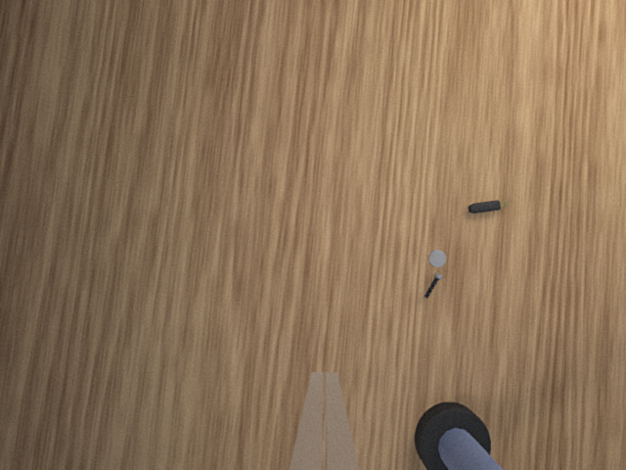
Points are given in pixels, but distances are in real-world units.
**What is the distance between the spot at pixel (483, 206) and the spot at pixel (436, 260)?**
9.3 centimeters.

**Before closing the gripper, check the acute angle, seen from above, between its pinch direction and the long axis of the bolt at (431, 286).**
58°.

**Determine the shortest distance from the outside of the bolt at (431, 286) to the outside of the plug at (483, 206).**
9.2 centimeters.

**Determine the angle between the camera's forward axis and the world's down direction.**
5°.

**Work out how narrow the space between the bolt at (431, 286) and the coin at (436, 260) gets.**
0.8 centimeters.

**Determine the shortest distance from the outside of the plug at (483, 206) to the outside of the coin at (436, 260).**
6.3 centimeters.

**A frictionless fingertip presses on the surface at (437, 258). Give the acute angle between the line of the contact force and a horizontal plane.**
90°.

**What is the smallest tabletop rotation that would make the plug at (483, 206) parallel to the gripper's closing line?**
8°.

